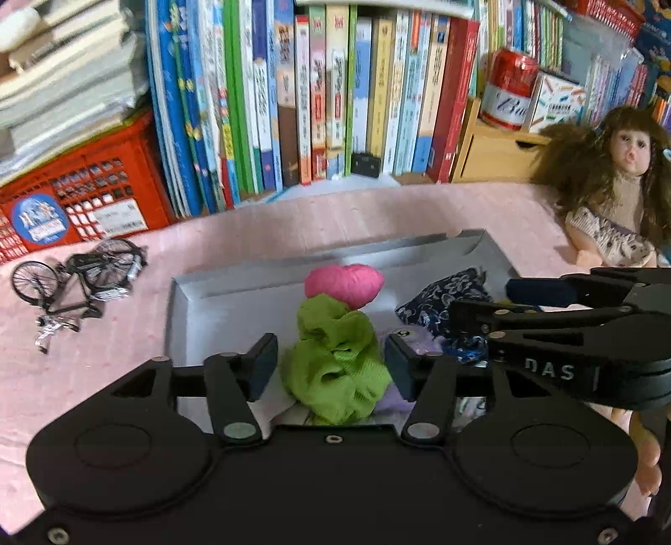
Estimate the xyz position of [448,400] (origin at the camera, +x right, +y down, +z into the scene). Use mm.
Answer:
(29, 35, 71)

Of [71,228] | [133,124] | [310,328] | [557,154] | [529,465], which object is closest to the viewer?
[529,465]

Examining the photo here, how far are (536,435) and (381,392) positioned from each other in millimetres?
124

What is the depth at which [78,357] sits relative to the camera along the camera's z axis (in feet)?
0.704

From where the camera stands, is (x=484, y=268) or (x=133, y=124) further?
(x=484, y=268)

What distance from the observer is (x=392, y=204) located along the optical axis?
37.1 centimetres

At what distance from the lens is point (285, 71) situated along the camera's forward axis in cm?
28.6

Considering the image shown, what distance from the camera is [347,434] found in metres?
0.060

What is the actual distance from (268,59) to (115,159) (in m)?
0.187

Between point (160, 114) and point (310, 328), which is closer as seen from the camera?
point (310, 328)

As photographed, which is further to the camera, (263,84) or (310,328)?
(263,84)

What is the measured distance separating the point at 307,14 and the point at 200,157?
0.626 ft

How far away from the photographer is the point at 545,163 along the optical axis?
1.331ft

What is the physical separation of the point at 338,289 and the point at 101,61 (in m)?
0.278

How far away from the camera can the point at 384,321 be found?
0.257 metres

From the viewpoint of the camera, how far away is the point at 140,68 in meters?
0.204

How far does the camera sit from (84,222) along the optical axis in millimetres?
286

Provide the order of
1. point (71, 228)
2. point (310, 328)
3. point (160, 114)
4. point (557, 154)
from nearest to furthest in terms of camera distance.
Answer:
point (310, 328), point (160, 114), point (71, 228), point (557, 154)

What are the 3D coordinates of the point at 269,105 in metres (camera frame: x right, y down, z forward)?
(-0.070, -0.173, 0.307)

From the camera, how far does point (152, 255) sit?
0.982ft

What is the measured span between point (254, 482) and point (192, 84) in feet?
1.040

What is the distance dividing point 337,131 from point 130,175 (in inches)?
9.68

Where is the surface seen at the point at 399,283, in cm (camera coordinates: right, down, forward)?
(6.1, 1.8, 28.3)
